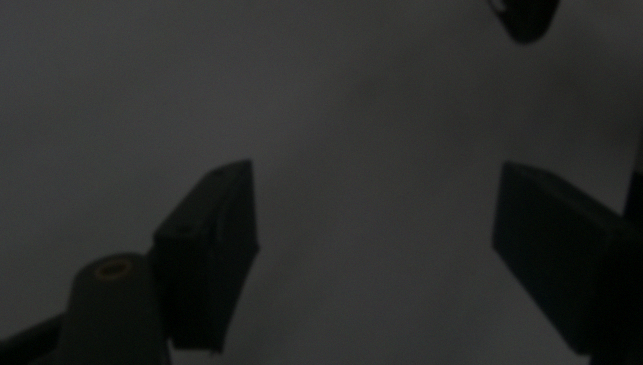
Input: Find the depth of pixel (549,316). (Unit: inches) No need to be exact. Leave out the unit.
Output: 3
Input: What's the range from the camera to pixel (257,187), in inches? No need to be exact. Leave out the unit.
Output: 7
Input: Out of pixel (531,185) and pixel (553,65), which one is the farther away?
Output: pixel (553,65)
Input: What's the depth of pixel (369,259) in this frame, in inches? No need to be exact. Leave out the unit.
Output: 7
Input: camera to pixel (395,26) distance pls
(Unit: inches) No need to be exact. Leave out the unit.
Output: 10
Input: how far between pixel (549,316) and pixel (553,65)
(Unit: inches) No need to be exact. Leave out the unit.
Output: 11
